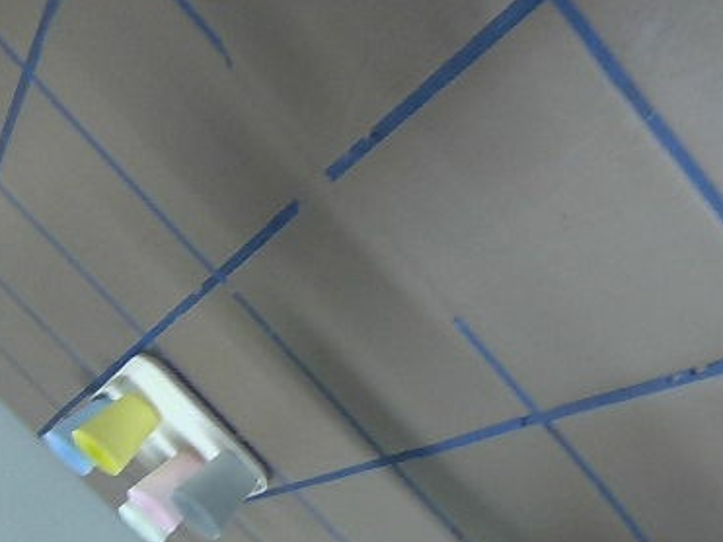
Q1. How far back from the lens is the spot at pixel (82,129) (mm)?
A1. 848

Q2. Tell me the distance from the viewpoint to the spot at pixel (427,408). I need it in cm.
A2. 77.4

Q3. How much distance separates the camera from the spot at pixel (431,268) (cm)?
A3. 65.3

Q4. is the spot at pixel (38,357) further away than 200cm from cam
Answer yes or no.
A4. no

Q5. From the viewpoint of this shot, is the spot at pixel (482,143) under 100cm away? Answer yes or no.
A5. yes

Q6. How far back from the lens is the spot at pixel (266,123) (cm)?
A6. 67.4

